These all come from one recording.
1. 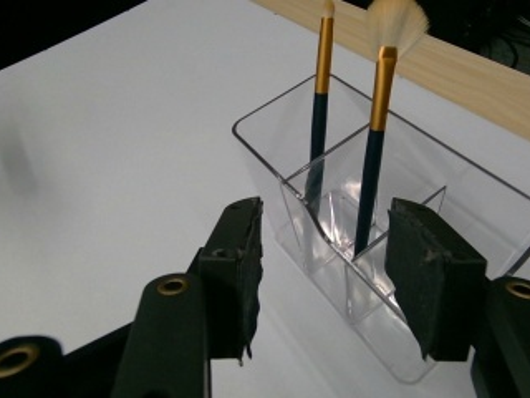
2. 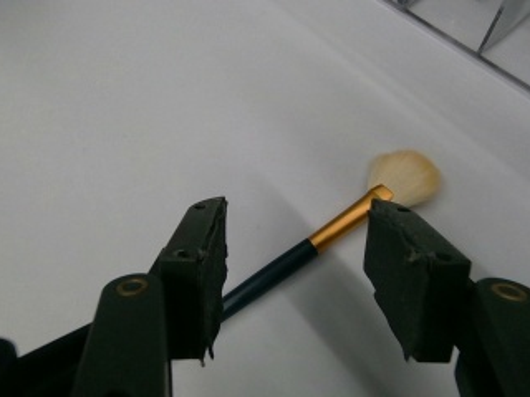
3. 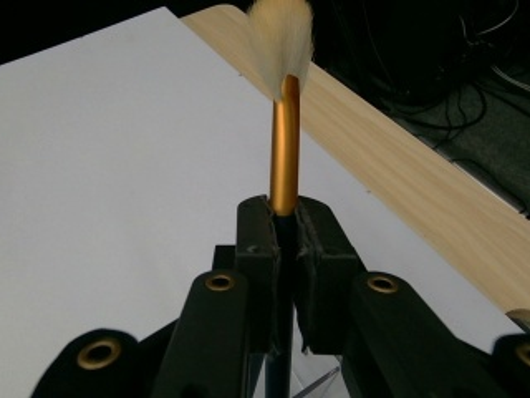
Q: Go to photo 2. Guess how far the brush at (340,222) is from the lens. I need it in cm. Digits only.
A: 13.8
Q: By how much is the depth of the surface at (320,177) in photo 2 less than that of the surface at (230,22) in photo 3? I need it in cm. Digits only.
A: 34.7
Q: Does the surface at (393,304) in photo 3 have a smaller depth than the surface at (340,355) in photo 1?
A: Yes
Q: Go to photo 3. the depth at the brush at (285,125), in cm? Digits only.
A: 9.6
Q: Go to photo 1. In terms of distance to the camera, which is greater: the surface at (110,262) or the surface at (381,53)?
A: surface at (110,262)
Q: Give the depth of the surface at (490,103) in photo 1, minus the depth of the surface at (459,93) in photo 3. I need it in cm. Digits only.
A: -115.8
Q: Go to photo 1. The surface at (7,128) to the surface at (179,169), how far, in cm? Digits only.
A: 24.0
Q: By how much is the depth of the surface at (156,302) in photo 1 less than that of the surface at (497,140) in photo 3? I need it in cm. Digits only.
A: 125.9
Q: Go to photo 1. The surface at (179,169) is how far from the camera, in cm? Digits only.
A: 31.8
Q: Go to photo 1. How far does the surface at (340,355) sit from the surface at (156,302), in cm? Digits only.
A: 16.4
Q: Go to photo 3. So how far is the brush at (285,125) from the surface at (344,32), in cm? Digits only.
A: 133.3
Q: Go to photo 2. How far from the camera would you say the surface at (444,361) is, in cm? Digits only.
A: 7.3
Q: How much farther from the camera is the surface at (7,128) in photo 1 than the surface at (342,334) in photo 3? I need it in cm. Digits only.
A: 34.1
